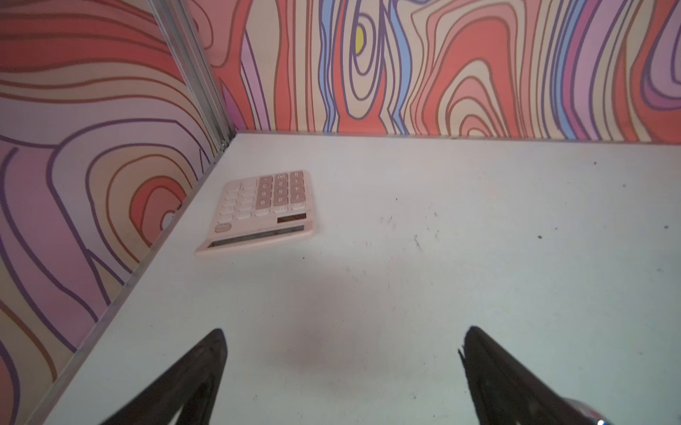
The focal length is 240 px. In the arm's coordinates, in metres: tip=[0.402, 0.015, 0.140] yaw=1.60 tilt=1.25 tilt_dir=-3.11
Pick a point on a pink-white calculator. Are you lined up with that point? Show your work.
Pink-white calculator: pixel (263, 210)
Going straight down, the gripper lands at: (344, 402)
Gap right in the image ~ -0.094 m
Gap up in the image ~ 0.173 m
Image right, in the arm's axes = (cos(yaw), sin(yaw)) = (cos(1.60), sin(1.60)) = (-0.029, 1.000)
Image up, in the arm's axes = (-sin(yaw), cos(yaw)) = (-1.000, -0.029)
Move = gap right * image right + gap up * image up = -0.094 * (-0.029, 1.000) + 0.173 * (-1.000, -0.029) = (-0.170, -0.099) m
Target = tip + move = (0.402, 0.015) + (-0.170, -0.099) = (0.232, -0.084) m
Length of the move = sqrt((-0.170)**2 + (-0.099)**2) = 0.197 m
Lined up (within 0.02 m)? 0.197 >= 0.02, so no
